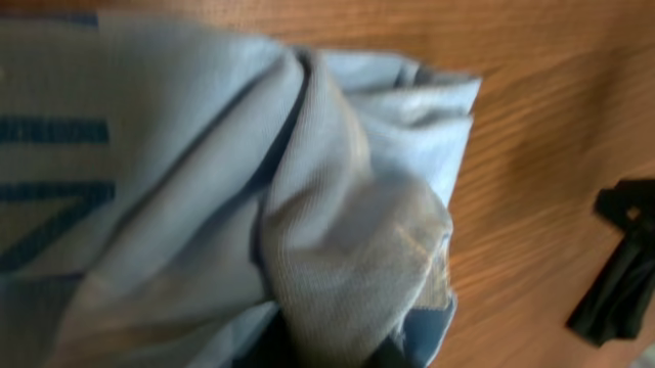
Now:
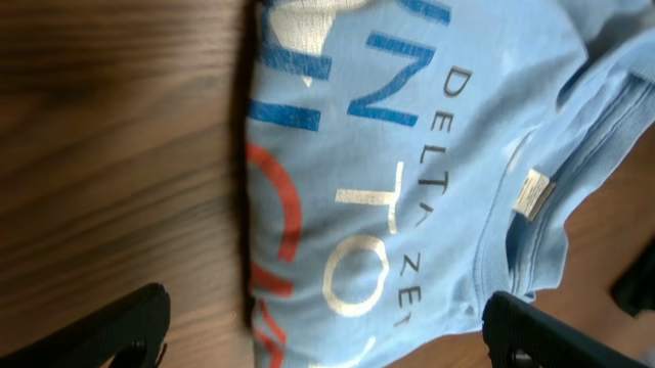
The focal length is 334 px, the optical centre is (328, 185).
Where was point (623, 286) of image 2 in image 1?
[580, 318]
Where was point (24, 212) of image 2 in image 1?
out of view
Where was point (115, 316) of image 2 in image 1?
on the gripper
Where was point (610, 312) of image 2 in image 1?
[573, 347]
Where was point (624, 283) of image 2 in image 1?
[584, 316]
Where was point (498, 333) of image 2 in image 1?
on the gripper
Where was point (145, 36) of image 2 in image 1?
out of view
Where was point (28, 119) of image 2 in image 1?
out of view
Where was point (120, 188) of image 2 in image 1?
out of view
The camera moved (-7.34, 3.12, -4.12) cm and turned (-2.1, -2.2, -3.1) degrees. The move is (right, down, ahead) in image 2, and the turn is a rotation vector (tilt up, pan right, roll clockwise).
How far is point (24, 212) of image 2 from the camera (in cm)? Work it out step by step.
Match in image 1: out of view, so can't triangulate
Estimated depth ≈ 12.7 cm
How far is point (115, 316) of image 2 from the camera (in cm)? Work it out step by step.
Match in image 1: it moves with the camera, so can't triangulate
Estimated depth ≈ 7.2 cm
